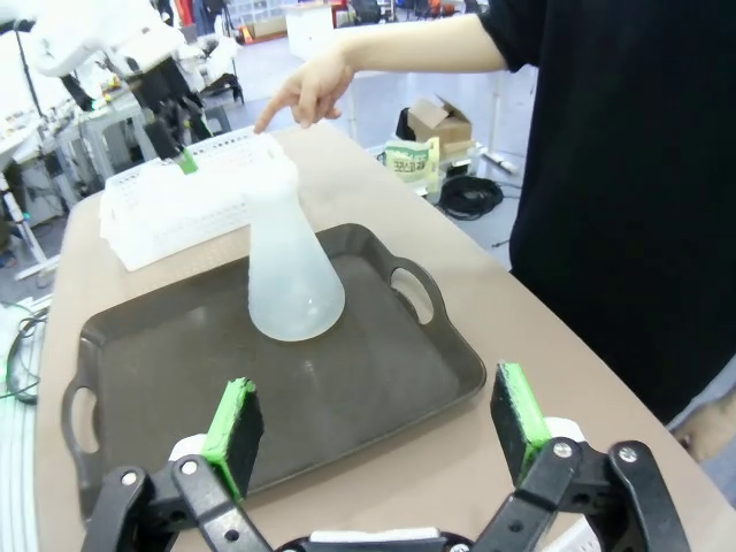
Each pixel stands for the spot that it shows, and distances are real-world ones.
Measure the spot at (519, 512) to the spot at (131, 265), straight line. A rough figure will do. Reply in plain English.
Answer:
A straight line from the spot at (519, 512) to the spot at (131, 265) would be 595 mm long.
depth from camera for the spot at (451, 143)
A rough figure will do. Reply in plain English.
Answer:
From the lens, the spot at (451, 143) is about 2143 mm away.
the depth at the spot at (551, 61)? A rough figure will do. Reply in plain English.
Answer:
The range from the camera to the spot at (551, 61) is 376 mm.
What depth does the camera see the spot at (539, 359) at? A rough figure will do. Reply in plain English.
Answer:
From the viewpoint of this photo, the spot at (539, 359) is 393 mm away.
